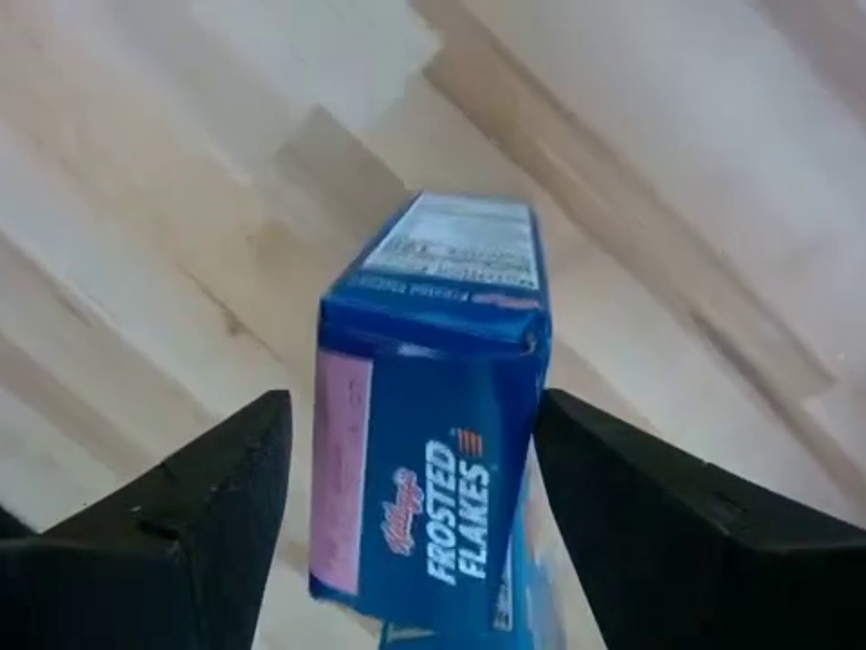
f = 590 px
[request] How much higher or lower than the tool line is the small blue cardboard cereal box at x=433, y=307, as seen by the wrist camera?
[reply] 0.9in up
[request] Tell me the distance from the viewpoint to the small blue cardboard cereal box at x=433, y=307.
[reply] 3.8in
